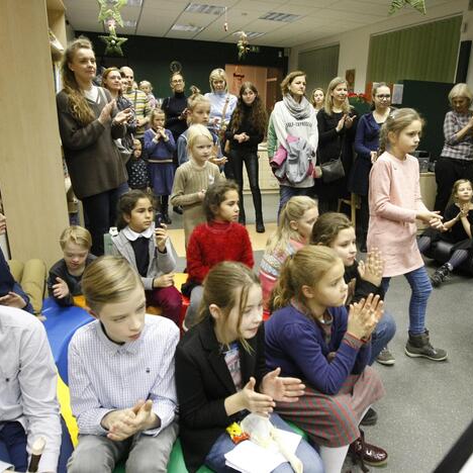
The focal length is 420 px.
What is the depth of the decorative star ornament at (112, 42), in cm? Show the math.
Edge pixels: (100, 38), (127, 39)
True size: about 27.1 cm
Size in the image = sqrt((127 - 100)^2 + (39 - 38)^2) = 27 px
Distance from the camera = focal length * true size / size in the image = 420 * 27.1 / 27 = 421.6 cm
